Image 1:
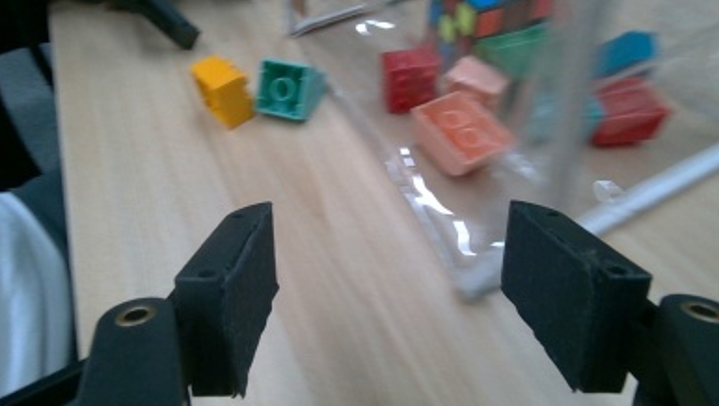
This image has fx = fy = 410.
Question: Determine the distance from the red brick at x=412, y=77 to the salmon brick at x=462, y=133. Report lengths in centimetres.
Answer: 4.9 cm.

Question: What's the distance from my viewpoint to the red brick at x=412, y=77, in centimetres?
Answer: 23.3 cm.

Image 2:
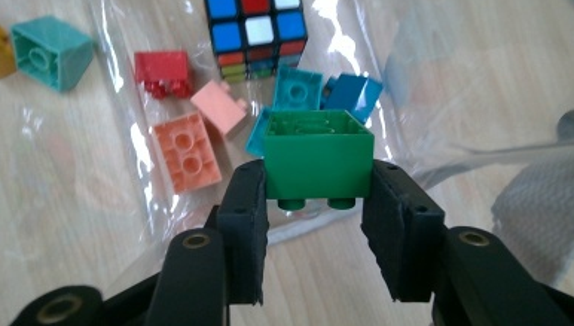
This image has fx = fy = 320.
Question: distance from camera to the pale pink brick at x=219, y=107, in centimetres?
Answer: 20.3 cm.

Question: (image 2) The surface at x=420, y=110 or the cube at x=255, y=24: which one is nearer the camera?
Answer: The cube at x=255, y=24.

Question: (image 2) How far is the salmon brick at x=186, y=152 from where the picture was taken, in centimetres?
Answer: 20.8 cm.

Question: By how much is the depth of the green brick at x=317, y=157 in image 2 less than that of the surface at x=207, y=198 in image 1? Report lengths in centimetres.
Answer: 13.0 cm.

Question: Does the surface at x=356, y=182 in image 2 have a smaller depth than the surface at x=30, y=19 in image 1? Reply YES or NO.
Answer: YES.

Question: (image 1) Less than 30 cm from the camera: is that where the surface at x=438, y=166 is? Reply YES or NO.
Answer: YES.

